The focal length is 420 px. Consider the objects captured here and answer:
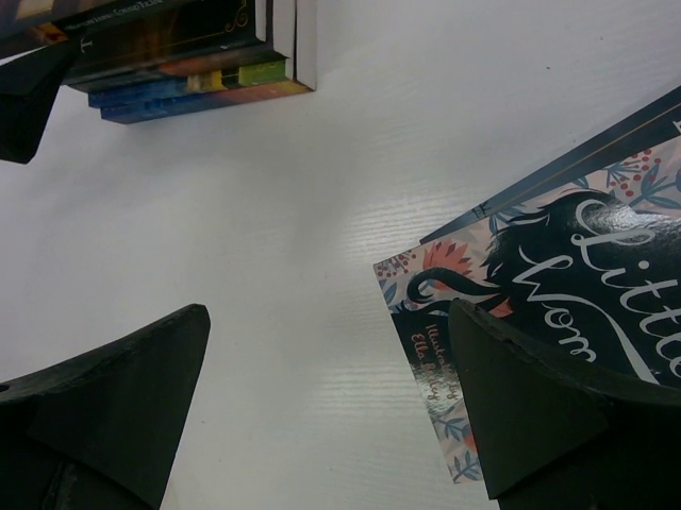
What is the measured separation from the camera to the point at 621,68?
0.215 m

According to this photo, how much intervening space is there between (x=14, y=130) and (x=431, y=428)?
0.992 ft

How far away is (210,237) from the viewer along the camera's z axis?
1.150 ft

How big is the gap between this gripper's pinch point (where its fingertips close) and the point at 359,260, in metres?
0.142

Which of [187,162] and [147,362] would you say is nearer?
[147,362]

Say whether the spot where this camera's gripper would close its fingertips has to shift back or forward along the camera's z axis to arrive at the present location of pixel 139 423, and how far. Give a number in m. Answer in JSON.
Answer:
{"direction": "back", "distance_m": 0.049}

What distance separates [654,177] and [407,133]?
5.41 inches

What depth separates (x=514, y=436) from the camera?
0.308 ft

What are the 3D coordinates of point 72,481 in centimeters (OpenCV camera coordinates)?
(-4.9, 4.1, 7.6)

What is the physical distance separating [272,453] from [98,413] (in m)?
0.276

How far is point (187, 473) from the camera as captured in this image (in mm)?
375

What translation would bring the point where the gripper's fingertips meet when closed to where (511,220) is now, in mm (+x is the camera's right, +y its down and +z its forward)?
(89, -38, 59)

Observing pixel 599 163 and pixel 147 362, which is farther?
pixel 599 163

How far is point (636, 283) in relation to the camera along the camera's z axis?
0.603 feet

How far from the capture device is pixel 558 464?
0.075 m

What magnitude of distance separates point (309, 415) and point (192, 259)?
0.536 ft

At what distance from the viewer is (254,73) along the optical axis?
0.930 feet

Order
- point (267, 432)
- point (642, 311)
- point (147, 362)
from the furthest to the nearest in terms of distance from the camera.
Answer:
point (267, 432)
point (642, 311)
point (147, 362)

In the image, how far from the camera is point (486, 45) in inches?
9.64

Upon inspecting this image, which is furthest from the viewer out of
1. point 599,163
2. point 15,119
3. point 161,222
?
point 161,222

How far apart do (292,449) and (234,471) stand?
66 millimetres

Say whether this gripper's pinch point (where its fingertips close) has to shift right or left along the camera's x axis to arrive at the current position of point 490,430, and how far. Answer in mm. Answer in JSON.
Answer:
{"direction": "right", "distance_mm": 44}

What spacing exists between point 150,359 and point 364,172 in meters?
0.207

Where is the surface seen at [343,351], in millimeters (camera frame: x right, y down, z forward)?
(0, 66, 298)

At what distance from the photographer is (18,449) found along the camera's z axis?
6.4 cm

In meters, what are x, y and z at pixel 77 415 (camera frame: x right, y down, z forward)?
(-0.049, 0.029, 0.077)

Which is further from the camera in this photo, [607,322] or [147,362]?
[607,322]
